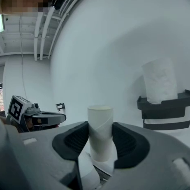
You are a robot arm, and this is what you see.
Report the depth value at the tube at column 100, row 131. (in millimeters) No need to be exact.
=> 100
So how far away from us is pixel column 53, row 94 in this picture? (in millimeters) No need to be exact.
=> 1500
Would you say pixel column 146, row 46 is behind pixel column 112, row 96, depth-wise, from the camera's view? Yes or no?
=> No
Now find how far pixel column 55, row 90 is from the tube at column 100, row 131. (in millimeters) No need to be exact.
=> 1477
